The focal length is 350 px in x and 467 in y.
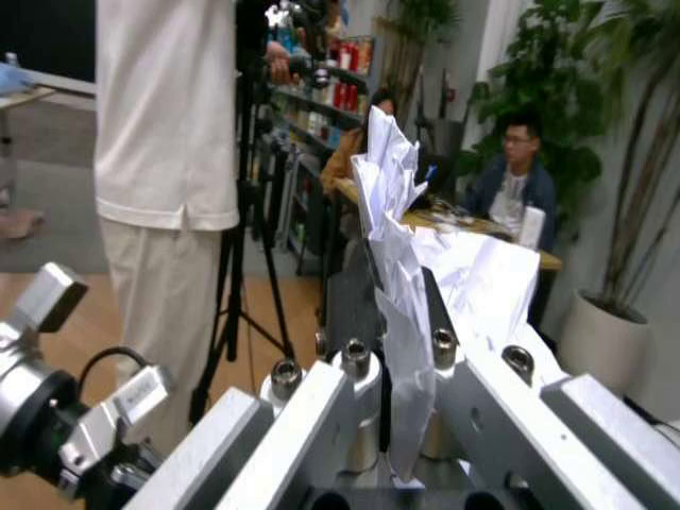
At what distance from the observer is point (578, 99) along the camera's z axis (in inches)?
90.77

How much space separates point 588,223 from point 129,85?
2.87m

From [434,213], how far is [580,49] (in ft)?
4.65

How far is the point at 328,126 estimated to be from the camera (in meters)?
3.03

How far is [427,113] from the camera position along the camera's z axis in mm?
3585

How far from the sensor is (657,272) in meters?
2.11

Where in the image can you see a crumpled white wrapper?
[398,244]

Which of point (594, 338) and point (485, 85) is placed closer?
point (594, 338)

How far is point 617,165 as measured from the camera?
2.31 metres

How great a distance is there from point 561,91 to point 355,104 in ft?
4.71

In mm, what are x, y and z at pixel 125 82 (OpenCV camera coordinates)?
(-394, -242, 637)

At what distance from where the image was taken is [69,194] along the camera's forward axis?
10.110ft

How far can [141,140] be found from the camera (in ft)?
2.18

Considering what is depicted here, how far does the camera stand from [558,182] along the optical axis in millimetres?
2359

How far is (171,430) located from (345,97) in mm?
2309

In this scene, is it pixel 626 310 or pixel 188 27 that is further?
pixel 626 310

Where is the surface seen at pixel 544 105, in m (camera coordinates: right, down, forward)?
(1.431, -0.776, 2.365)
